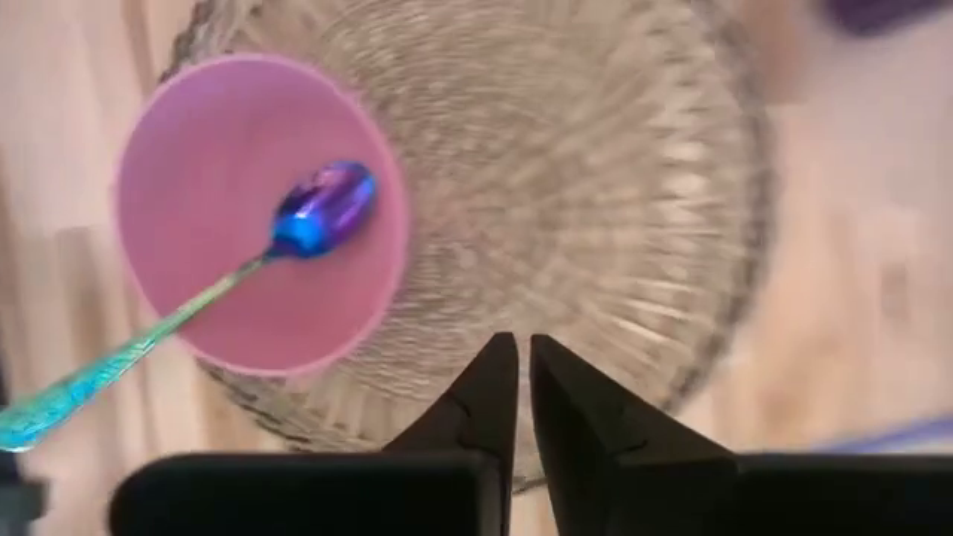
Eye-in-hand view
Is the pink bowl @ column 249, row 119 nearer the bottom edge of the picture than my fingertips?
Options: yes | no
no
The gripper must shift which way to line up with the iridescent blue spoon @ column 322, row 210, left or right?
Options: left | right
left
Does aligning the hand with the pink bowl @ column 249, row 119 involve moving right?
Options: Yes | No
No
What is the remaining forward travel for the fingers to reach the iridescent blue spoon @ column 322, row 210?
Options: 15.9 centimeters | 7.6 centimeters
15.9 centimeters
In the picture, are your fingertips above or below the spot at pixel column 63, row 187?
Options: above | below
below
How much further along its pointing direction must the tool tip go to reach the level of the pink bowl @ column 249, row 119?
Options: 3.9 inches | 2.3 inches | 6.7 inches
6.7 inches
